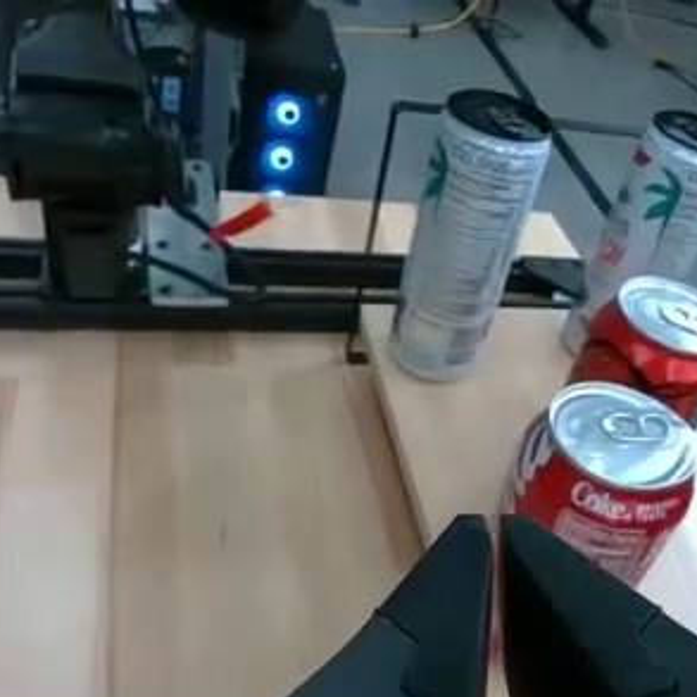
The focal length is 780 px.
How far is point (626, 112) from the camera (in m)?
3.512
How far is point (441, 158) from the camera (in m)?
0.382
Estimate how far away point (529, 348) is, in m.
0.512
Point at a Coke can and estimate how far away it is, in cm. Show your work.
Pixel: (610, 484)
Edge pixels: (528, 426), (685, 516)
Size in pixels = √((685 - 528)² + (516 - 426)²) = 181 px
Physical size ≈ 6.3 cm
Distance from the camera = focal length × physical size / size in pixels = 780 × 6.3 / 181 = 27.1 cm
